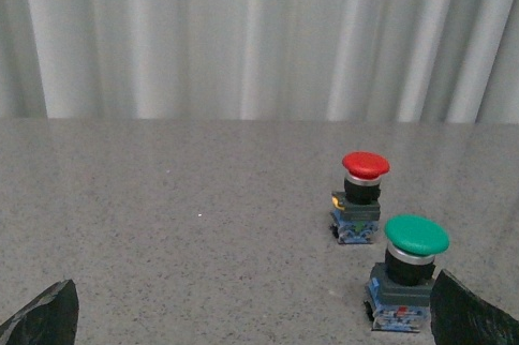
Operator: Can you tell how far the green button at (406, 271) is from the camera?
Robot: Its depth is about 26.8 cm.
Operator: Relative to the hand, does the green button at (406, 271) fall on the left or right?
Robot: Easy: right.
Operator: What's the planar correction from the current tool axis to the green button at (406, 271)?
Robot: It's 11.7 cm right and 10.3 cm down.
